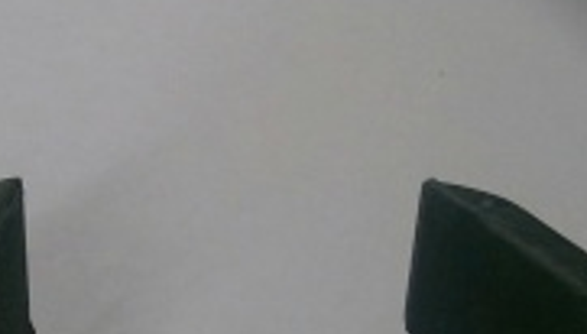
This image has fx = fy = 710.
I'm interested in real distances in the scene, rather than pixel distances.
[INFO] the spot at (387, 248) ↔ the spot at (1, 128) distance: 11.4 centimetres
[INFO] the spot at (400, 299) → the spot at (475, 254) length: 11.2 centimetres
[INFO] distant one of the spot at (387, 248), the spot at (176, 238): the spot at (387, 248)
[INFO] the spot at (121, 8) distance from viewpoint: 21.1 centimetres
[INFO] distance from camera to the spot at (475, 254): 9.6 centimetres
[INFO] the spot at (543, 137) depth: 28.0 centimetres
